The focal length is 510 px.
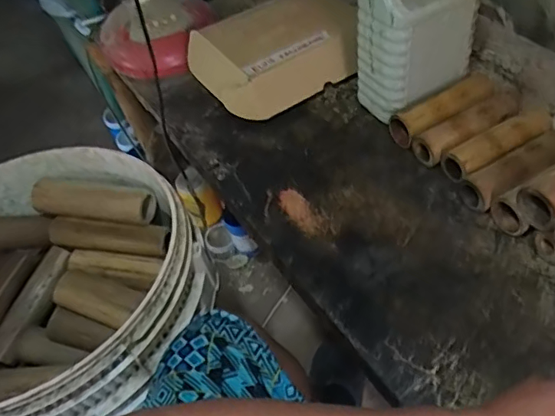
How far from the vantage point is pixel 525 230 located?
634mm

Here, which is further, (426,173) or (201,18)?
(201,18)

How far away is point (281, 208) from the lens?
29.08 inches

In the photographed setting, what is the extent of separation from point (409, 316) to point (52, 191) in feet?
1.810

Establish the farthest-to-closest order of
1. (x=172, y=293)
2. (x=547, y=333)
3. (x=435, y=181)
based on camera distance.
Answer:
(x=435, y=181)
(x=172, y=293)
(x=547, y=333)

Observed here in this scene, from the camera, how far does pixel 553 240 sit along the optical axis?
23.09 inches

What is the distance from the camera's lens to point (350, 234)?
69.4 centimetres

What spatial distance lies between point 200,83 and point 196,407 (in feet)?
2.239

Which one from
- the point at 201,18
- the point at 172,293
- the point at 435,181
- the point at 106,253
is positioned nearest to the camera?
the point at 172,293

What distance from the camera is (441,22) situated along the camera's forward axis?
0.709m

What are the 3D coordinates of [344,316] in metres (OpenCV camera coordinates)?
(0.081, 0.130, 0.612)

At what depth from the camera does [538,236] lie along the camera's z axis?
0.618 metres

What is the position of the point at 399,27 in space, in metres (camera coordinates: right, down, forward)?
(0.167, -0.248, 0.685)

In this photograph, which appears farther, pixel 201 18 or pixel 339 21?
pixel 201 18

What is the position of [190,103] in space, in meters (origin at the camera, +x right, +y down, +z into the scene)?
(-0.152, -0.186, 0.928)

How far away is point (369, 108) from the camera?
2.760 ft

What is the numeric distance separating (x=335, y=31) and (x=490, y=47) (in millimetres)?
317

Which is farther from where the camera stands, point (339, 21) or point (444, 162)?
point (339, 21)

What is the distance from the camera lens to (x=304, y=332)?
115.4 centimetres

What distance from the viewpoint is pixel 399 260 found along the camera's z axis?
0.655m

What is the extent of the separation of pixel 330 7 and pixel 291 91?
0.189 meters

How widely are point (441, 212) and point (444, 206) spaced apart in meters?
0.013

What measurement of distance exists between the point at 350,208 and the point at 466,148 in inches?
7.32
